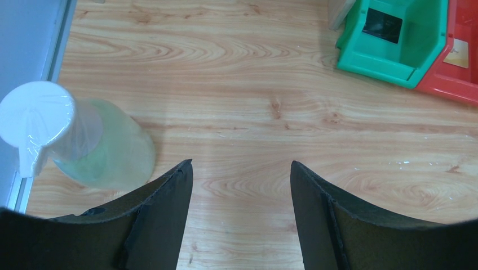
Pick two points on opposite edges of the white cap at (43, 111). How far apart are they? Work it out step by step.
True size ~ 5.5 cm
Endpoints: (31, 82), (63, 158)
Size in pixels = sqrt((63 - 31)**2 + (158 - 82)**2) = 82 px
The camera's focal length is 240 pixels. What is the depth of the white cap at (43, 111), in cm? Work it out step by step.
Depth = focal length * true size / size in pixels = 240 * 5.5 / 82 = 16.1 cm
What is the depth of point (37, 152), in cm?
15.1
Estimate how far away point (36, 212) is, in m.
0.306
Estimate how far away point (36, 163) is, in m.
0.151
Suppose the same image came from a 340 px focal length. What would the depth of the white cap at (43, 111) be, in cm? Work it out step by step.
Depth = focal length * true size / size in pixels = 340 * 5.5 / 82 = 22.8 cm
